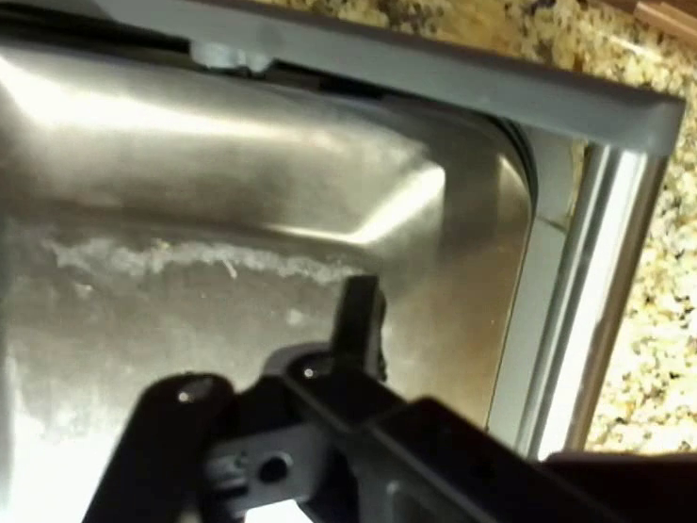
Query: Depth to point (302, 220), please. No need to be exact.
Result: Roughly 24 cm.
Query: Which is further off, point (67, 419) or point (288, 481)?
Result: Point (67, 419).
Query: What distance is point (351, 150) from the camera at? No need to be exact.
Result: Roughly 23 cm.
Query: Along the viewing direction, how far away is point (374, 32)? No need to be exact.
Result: Roughly 21 cm.
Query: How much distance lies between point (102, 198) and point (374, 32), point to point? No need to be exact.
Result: Roughly 10 cm.
